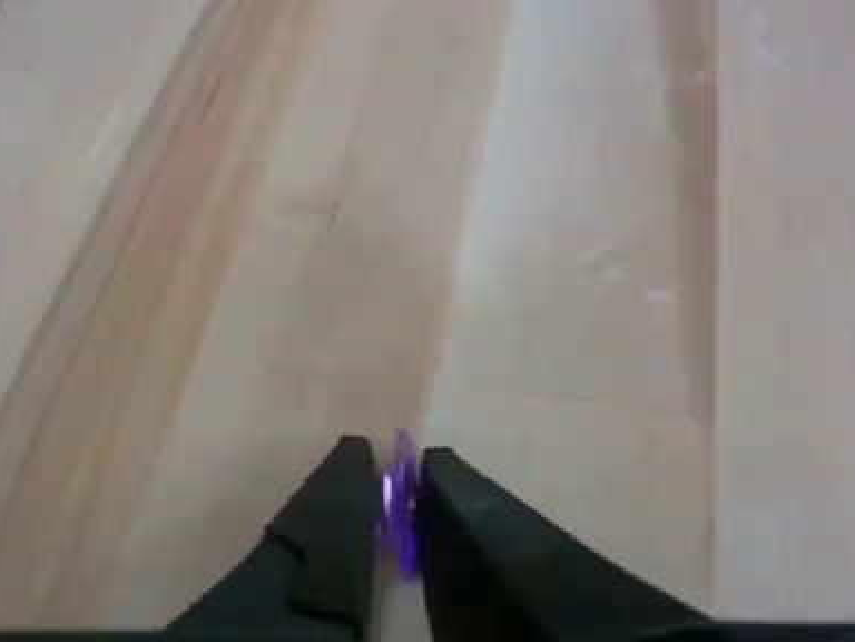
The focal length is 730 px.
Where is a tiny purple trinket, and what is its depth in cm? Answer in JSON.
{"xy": [401, 475], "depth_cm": 11.3}
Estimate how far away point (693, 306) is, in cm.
12.4
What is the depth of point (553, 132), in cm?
14.7
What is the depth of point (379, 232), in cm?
13.9
